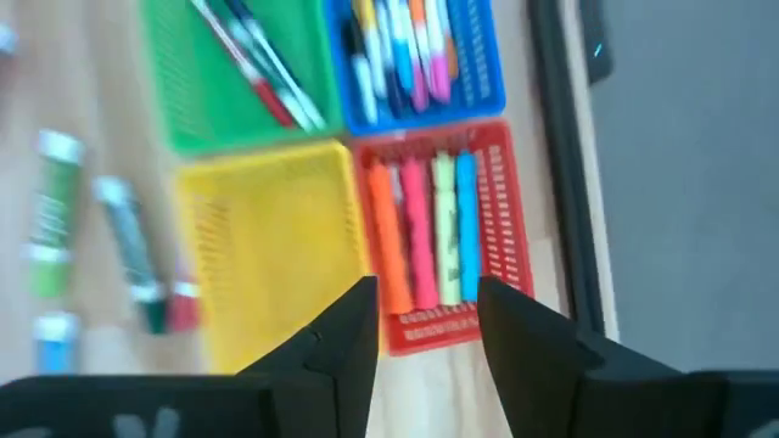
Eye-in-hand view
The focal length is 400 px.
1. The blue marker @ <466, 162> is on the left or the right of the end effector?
right
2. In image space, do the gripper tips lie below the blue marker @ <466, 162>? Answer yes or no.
Yes.
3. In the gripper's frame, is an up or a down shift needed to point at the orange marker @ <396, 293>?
To aim directly at the orange marker @ <396, 293>, the end effector must shift, in its own frame, down.
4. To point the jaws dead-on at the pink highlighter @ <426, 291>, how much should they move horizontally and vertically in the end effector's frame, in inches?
Move the gripper 1 in to the right and 4 in down.
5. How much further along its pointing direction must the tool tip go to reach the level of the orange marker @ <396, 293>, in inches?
Around 7 in to go.
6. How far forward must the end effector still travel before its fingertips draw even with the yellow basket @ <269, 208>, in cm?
Roughly 20 cm.
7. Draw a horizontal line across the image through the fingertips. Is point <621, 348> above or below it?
Point <621, 348> appears below the fingertips in the image.
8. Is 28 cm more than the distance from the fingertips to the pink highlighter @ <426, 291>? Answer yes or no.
yes
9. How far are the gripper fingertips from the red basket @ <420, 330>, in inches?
Looks like 8 in.
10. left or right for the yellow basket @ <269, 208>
Going by the photo, left.
